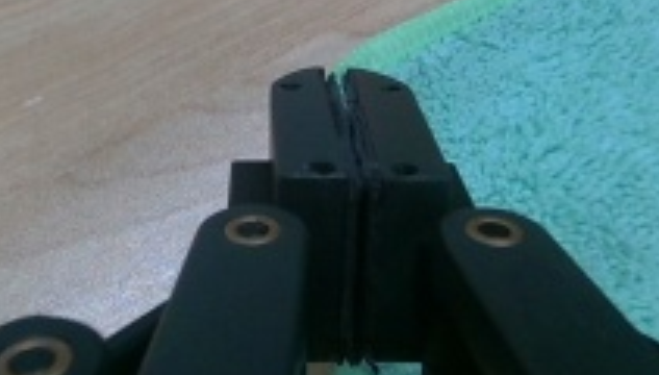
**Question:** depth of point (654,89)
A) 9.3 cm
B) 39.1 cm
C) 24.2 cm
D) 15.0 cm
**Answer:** D) 15.0 cm

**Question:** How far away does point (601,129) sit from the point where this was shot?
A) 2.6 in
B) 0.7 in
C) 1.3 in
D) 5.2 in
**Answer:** D) 5.2 in

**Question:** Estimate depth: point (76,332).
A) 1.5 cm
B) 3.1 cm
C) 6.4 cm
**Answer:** C) 6.4 cm

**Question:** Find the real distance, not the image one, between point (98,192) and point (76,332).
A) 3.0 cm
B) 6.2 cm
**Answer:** B) 6.2 cm

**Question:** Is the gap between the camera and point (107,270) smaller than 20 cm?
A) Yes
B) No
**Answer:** A) Yes

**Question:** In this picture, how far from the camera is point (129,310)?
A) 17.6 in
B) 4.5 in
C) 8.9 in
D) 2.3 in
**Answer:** B) 4.5 in

